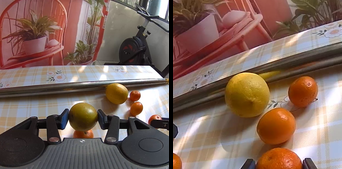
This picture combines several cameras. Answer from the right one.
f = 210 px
[request] Planning a pinch grasp on the lemon seen at column 247, row 94: how wide is it? I need it in centimetres.
[reply] 5.5
[request] What is the depth value of the lemon seen at column 247, row 94? I need it in centimetres.
[reply] 23.3
